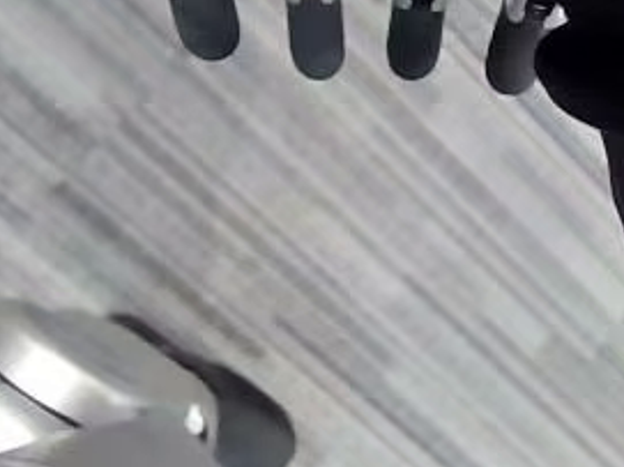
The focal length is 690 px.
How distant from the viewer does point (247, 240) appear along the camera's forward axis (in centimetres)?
52.2

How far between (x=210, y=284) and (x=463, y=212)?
0.21 meters

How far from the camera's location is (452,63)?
54.5cm

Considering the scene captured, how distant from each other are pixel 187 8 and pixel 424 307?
42.4 centimetres

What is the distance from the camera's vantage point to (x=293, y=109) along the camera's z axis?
0.53 metres

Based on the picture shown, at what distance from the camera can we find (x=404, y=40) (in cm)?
18.2

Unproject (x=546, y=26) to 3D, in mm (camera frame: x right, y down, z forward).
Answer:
(55, -49, 158)

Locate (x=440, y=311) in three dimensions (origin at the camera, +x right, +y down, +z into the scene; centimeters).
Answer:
(10.6, 6.4, 55.4)

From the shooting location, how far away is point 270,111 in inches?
20.63

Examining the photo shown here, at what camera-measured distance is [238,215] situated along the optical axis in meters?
0.52

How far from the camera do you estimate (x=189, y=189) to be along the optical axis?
0.51 m

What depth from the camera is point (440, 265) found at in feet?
1.81

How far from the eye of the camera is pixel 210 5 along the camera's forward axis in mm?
161

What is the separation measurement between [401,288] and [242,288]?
0.13 metres

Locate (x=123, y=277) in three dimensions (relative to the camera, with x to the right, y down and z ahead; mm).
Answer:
(-129, 30, 488)

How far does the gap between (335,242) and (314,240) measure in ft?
0.05
